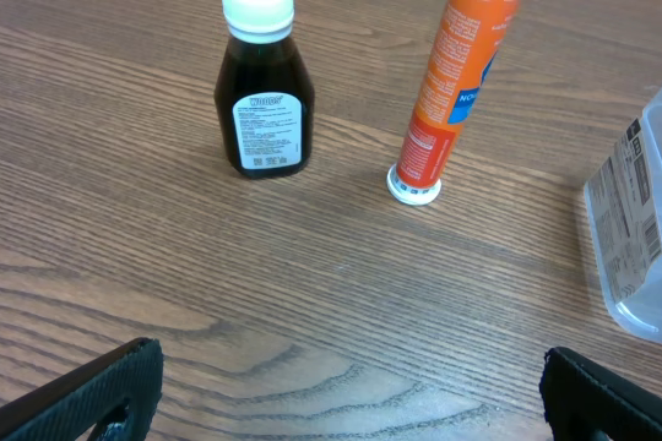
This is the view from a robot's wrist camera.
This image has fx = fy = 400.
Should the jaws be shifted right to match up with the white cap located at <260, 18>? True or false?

False

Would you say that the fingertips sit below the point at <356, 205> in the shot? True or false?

True.

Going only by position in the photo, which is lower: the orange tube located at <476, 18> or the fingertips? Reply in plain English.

In the photo, the fingertips appear lower than the orange tube located at <476, 18>.

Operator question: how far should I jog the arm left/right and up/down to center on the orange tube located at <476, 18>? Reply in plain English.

Pointing the fingers straight at the orange tube calls for a shift of 49 mm right and 75 mm up.

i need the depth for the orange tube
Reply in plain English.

The distance from the camera to the orange tube is 153 mm.

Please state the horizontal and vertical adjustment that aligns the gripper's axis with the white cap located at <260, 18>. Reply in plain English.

In the gripper frame, pointing the fingers straight at the white cap located at <260, 18> calls for a shift of 38 mm left and 76 mm up.

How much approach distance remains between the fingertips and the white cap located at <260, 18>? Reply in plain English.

The gripper's remaining advance to be level with the white cap located at <260, 18> is 116 mm.

